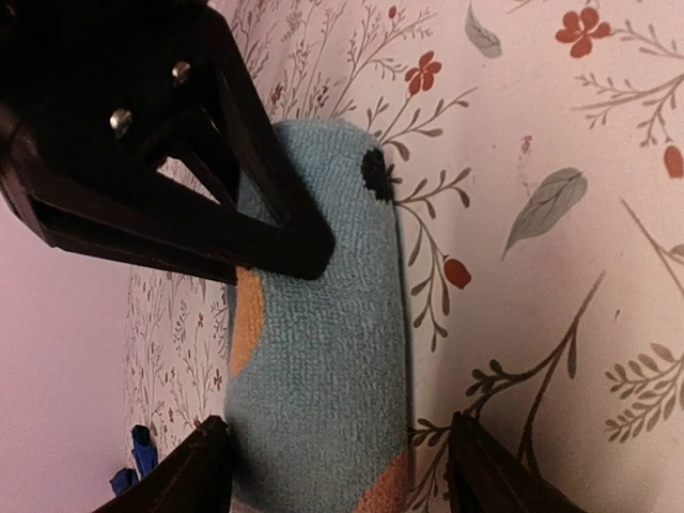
How far does the spot at column 158, row 378 lie from the point of view of this shot (centimetres)? Number only.
34.8
How far is the spot at column 306, row 361 from where the picture was taken (centimetres)? Number only.
8.5
How far does the camera sit from the spot at column 360, row 50 (centimetres)? Number only.
15.9
Checking: how far is the spot at column 605, row 77 from my camera right now (centimetres)? Number only.
7.4
